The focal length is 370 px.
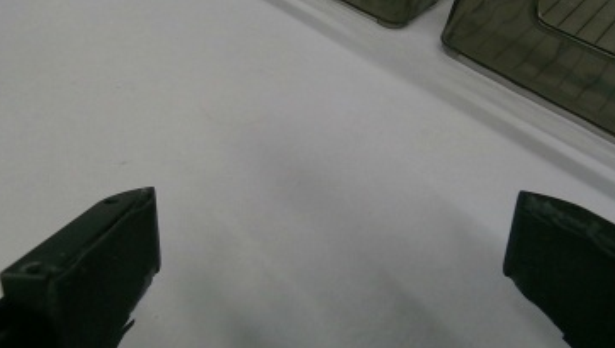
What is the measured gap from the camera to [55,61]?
184 millimetres

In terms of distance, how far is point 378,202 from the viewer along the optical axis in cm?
14.1

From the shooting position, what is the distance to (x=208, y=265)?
12.4 centimetres

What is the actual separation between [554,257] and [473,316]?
0.05 metres

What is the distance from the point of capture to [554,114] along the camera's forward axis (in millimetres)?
171

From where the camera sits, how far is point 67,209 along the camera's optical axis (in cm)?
13.5

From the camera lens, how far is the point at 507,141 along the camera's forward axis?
16.1 cm

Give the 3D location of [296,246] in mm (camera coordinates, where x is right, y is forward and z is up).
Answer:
(-4, 129, -25)

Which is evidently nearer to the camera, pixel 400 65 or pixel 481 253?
pixel 481 253

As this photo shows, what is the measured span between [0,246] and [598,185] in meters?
0.23

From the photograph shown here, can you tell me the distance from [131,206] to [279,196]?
71 mm

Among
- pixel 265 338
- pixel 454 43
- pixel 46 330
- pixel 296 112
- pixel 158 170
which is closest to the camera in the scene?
pixel 46 330

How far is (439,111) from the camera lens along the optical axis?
0.558 feet

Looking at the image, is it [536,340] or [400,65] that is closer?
[536,340]

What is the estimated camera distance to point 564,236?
0.07 m

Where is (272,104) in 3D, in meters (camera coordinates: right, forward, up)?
(-0.016, 0.169, 0.032)

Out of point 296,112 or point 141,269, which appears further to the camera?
point 296,112

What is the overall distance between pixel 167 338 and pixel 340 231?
0.07m

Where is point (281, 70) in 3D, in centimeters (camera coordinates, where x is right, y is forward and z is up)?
(-1.3, 18.3, 5.1)

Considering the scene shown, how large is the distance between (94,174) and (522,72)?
191 mm

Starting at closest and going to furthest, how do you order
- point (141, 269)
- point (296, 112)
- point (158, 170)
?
1. point (141, 269)
2. point (158, 170)
3. point (296, 112)

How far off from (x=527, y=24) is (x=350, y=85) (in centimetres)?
7.7

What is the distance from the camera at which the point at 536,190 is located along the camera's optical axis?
147 mm
